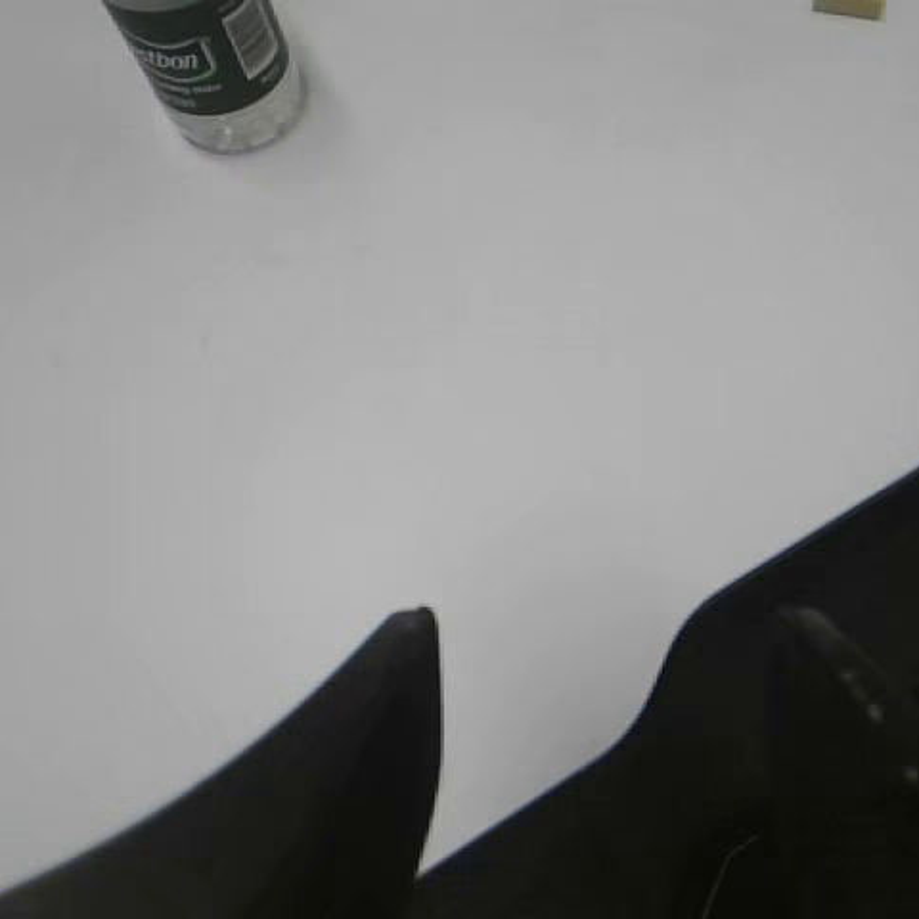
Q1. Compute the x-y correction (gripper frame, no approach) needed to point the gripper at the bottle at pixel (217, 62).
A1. left by 14.3 cm / up by 7.6 cm

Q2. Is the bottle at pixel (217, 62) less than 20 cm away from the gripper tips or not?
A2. no

